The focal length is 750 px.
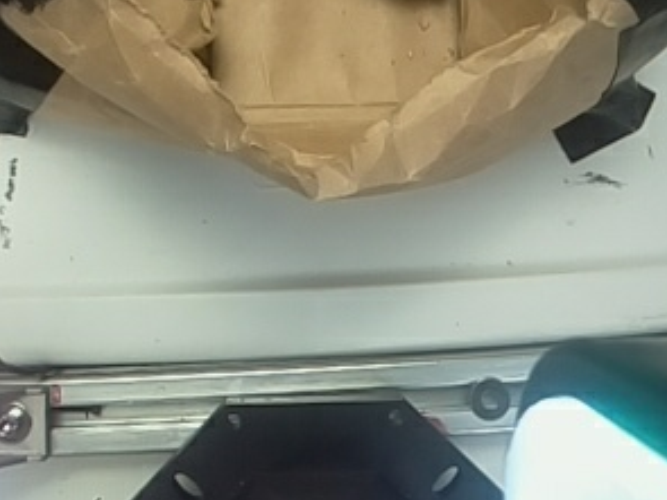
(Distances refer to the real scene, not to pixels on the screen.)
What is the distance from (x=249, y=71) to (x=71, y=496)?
18.0 cm

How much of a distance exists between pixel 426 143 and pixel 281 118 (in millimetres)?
118

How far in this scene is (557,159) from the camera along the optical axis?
0.306 m

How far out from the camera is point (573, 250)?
307 mm

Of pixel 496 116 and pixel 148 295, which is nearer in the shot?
pixel 496 116

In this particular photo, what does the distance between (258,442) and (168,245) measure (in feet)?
0.262

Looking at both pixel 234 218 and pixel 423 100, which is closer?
pixel 423 100

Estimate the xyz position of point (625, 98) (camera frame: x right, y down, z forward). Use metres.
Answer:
(0.114, -0.058, 0.300)

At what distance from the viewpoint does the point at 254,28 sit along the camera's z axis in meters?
0.290

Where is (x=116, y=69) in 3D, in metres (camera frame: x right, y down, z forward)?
(-0.052, -0.043, 0.174)

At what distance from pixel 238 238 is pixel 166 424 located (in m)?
0.076

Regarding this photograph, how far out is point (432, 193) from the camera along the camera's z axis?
0.300 metres

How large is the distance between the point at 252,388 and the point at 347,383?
3.6cm

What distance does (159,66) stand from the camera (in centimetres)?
16.8

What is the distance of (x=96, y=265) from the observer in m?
0.284

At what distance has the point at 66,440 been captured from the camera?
28.2 cm

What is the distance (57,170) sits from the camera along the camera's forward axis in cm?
28.1

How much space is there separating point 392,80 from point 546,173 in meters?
0.070

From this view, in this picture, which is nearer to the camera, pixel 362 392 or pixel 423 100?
pixel 423 100

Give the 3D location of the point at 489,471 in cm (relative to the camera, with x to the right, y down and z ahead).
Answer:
(5.9, 8.4, 30.6)

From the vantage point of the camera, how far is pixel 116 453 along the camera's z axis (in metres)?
0.289
